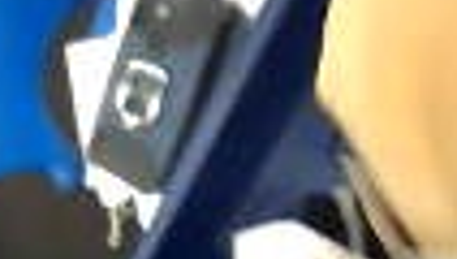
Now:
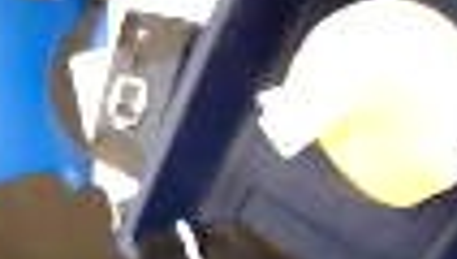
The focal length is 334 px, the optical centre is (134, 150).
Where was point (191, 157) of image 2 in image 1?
[225, 169]
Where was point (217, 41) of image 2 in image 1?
[280, 15]
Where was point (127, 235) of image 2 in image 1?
out of view
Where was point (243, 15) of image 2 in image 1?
out of view
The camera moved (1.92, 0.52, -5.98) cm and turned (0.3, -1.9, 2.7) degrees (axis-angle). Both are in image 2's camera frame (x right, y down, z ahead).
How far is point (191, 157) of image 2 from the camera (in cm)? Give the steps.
Match in image 1: (225, 169)
Lens distortion: small
With the camera's turn undone = (225, 169) rotated by (-0.3, 1.9, -2.7) degrees = (238, 166)
Disparity in x = 238 − 191 = 47 px
Pixels from centre = 238 − 134 = 104 px
Depth = (focal length × move right − pixels from centre × move ahead) ÷ disparity = (334 × 1.92 − 104 × (-5.98)) ÷ 47 = (641.28 − (-621.92)) ÷ 47 = 1263.2 ÷ 47 = 26.9 cm
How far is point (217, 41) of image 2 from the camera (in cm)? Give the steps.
Match in image 1: (280, 15)
Lens distortion: too large to triangulate
Depth ≈ 22.0 cm
